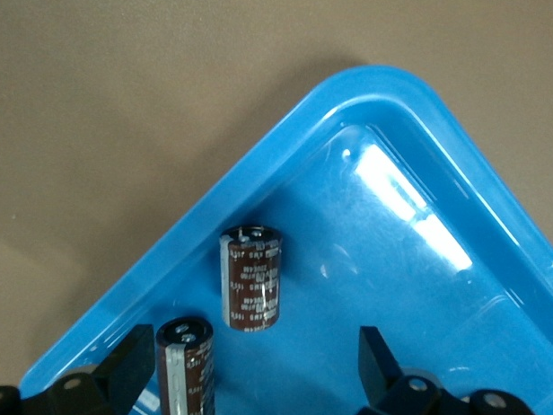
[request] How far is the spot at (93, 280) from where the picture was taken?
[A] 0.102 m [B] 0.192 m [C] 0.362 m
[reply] B
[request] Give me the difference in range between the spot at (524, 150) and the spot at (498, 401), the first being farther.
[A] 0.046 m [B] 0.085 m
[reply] B
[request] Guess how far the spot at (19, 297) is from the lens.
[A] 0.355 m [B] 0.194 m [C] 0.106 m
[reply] B
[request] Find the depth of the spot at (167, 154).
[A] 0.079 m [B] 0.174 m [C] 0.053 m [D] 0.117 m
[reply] B
